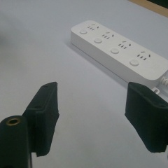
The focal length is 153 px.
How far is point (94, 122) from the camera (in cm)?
21.6
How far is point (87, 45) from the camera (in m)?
0.298
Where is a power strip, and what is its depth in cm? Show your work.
Location: (119, 52)
Opposite edges: (71, 30), (161, 78)
Size in pixels = sqrt((161 - 71)^2 + (78 - 30)^2) = 102 px
Real size ≈ 19.3 cm
Depth = focal length * real size / size in pixels = 153 * 19.3 / 102 = 28.9 cm
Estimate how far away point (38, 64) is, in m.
0.296
